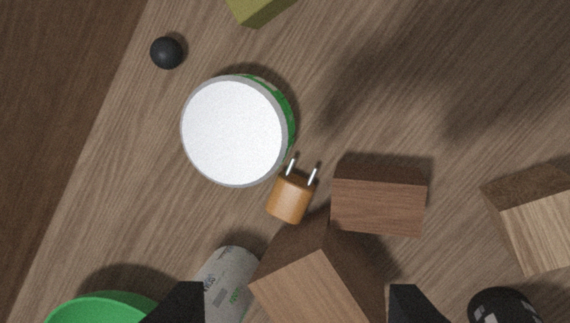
1. what is distance of the charger at [290, 195] to the camera
A) 0.285 metres
B) 0.431 metres
C) 0.650 metres
A
2. Estimate the camera's range to the block at [318, 276].
A) 0.058 metres
B) 0.029 metres
C) 0.117 metres
D) 0.236 metres
D
3. What distance separates the spot at [336, 305] from the block at [318, 276]?
0.023 metres
4. farther from camera: the can at [228, 284] than the spot at [77, 311]?
A) No
B) Yes
A
5. From the camera, how far is the ball at [166, 52]?
A) 0.472 metres
B) 0.163 metres
C) 0.096 metres
D) 0.278 metres
D
6. distance camera the spot at [302, 103]
A) 0.289 metres
B) 0.982 metres
C) 0.533 metres
A
